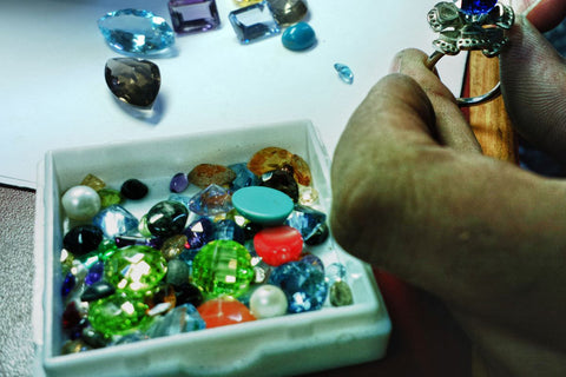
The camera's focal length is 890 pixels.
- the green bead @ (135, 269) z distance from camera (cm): 18.9
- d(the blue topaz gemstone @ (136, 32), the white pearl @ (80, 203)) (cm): 7.9
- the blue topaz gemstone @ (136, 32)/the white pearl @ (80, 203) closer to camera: white pearl
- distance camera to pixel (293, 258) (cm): 19.6
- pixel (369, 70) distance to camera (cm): 26.2
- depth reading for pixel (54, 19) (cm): 28.8
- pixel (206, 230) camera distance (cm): 20.1
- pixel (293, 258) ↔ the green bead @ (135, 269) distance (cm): 3.5
